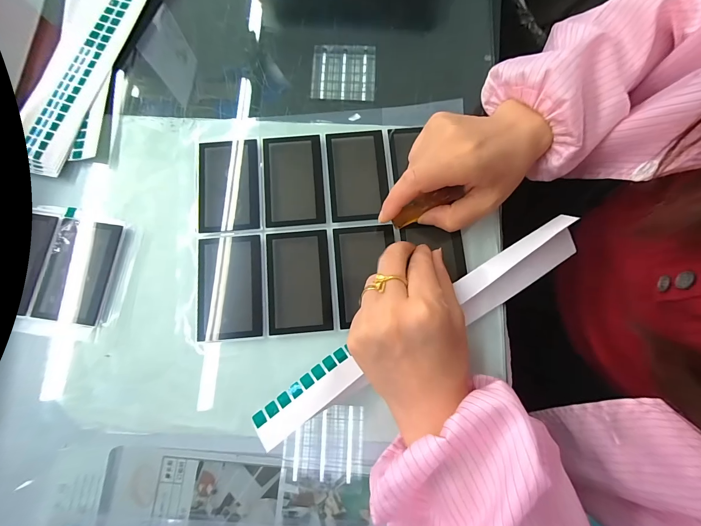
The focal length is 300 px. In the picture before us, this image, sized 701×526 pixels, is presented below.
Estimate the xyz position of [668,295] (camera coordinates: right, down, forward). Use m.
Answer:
(0.227, 0.023, 0.216)

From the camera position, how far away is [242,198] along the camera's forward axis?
0.883 ft

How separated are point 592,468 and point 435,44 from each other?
0.525m

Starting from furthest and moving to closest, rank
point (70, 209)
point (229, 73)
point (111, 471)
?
point (229, 73) > point (70, 209) > point (111, 471)

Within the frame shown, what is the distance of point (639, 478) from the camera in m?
0.210

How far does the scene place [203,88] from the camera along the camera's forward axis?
0.964 ft

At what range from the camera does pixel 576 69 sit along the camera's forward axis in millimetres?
210

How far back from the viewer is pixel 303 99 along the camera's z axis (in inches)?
11.40

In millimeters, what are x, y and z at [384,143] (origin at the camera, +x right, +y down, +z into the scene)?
(32, -110, 280)

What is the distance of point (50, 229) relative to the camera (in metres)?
0.264

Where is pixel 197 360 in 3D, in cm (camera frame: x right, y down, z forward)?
(-12.4, 7.9, 24.6)

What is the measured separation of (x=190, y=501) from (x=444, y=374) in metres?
0.213

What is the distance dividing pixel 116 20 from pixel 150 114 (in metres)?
0.107

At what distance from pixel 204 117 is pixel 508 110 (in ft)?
0.889

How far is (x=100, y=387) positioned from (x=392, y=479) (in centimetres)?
23.6

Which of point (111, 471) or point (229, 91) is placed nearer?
point (111, 471)

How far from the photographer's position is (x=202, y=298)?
0.834 feet

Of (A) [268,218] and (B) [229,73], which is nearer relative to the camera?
(A) [268,218]

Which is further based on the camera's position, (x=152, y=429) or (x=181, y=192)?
(x=181, y=192)

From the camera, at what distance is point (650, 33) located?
23.1 cm

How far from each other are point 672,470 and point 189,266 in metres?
0.369

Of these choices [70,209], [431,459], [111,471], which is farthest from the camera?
[70,209]

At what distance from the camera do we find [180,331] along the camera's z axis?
0.248m
